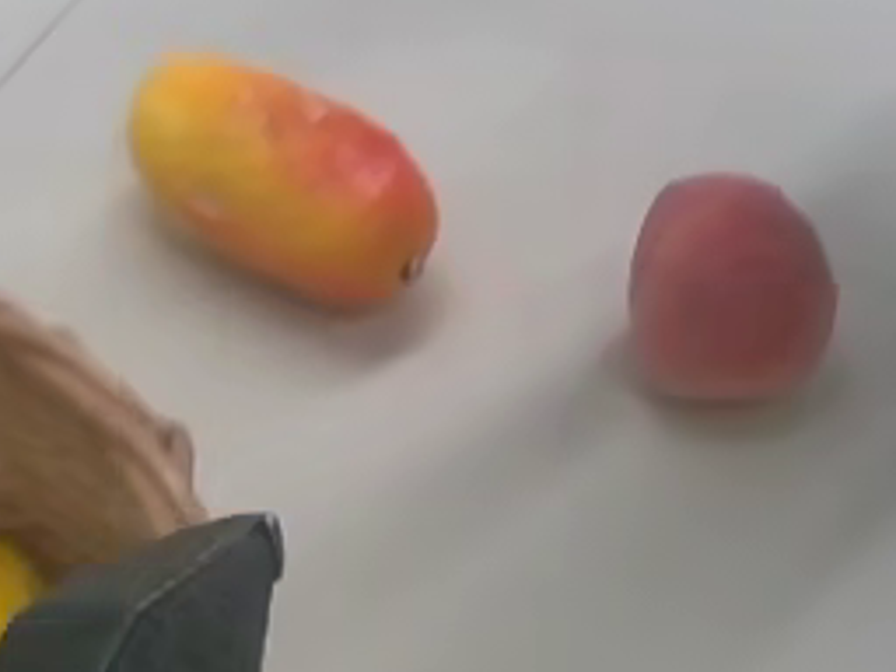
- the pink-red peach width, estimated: 5 centimeters
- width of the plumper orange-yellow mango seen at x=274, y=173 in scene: 5 centimeters
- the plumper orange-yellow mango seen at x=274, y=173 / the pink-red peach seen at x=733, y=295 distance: 13 centimeters
